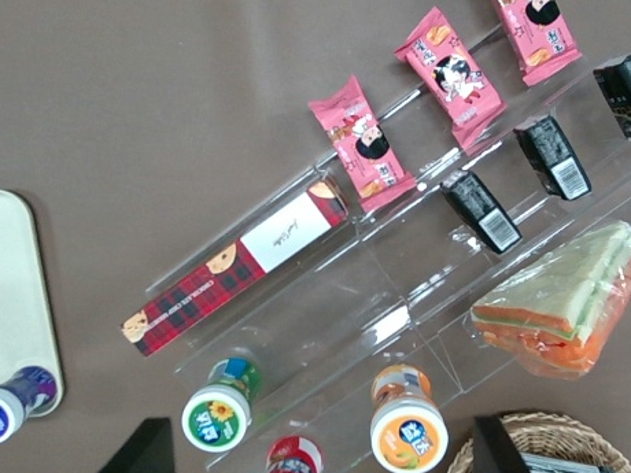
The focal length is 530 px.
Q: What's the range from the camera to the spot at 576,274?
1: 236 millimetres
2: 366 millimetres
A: 2: 366 millimetres
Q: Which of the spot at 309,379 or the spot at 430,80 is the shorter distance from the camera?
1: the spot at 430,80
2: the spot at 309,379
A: 1: the spot at 430,80
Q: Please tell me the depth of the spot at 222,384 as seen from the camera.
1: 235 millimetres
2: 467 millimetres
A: 2: 467 millimetres
